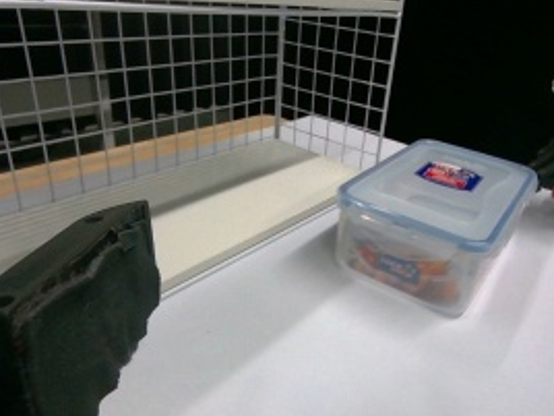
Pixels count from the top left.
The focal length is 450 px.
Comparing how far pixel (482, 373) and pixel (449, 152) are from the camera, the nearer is pixel (482, 373).
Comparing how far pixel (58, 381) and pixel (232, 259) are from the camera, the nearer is pixel (58, 381).
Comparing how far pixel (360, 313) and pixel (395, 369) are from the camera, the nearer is pixel (395, 369).
